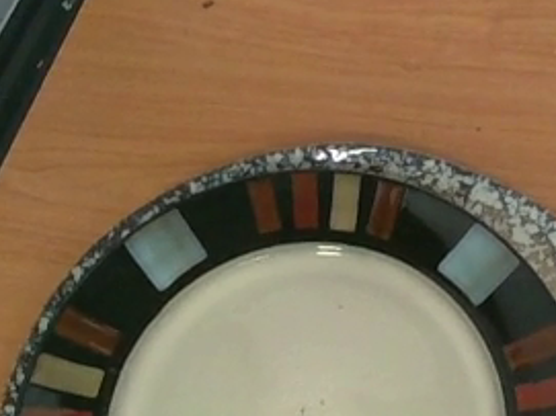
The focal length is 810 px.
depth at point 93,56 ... 47.0cm
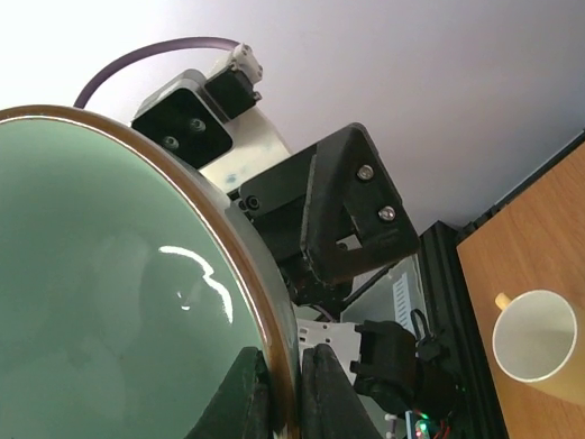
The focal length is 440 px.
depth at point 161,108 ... 21.3cm
